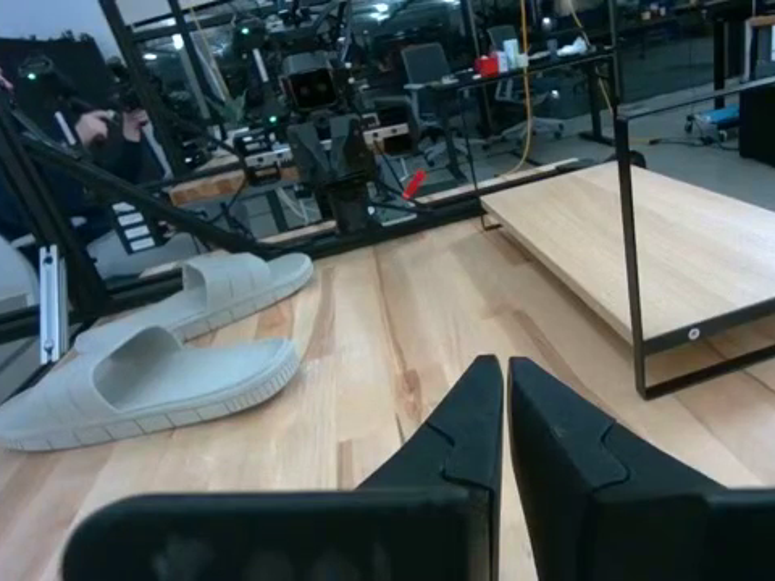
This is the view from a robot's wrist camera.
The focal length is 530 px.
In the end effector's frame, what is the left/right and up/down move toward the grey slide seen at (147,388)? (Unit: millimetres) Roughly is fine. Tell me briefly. Go 278 mm to the left and 177 mm down.
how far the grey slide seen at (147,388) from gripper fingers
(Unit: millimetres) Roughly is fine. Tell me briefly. roughly 433 mm
